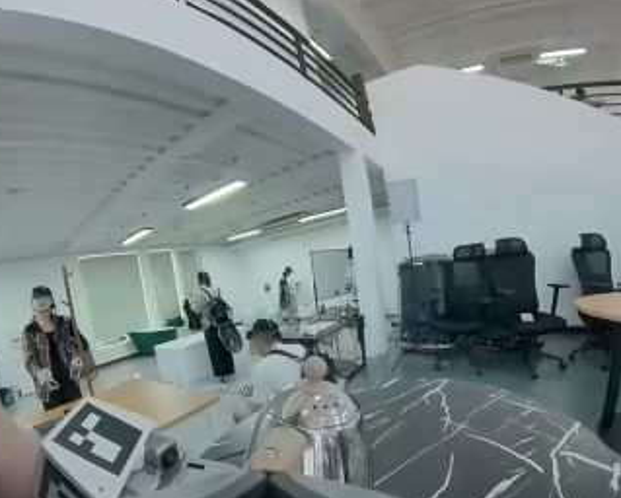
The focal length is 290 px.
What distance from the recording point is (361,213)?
3.402 m

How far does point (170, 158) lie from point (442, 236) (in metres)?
3.305

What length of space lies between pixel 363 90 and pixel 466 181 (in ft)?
6.729

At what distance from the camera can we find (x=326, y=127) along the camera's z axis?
2.966 m

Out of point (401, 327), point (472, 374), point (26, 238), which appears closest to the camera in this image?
point (472, 374)

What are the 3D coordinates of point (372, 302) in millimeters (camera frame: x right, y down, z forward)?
(699, 575, 3225)

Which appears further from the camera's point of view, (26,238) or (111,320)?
(111,320)

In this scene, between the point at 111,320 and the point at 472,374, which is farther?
the point at 111,320

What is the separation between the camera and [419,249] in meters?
3.868

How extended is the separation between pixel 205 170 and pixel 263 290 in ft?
8.354

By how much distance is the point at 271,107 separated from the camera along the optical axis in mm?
2438

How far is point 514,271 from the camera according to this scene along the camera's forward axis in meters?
2.519

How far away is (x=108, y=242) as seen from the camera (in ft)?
15.899

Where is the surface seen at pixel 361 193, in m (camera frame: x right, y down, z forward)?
(0.569, -0.633, 3.416)

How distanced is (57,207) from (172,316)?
277.9 cm

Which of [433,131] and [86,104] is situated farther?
[433,131]

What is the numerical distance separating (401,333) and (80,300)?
218.25 inches

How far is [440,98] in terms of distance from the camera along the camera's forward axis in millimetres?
3709

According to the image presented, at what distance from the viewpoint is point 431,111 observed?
148.94 inches

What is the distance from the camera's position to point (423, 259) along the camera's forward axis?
3125 mm

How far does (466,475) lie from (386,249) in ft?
16.414

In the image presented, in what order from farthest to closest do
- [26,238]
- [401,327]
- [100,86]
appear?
[26,238]
[401,327]
[100,86]

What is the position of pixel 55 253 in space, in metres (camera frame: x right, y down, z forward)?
(-4.861, -0.181, 4.572)
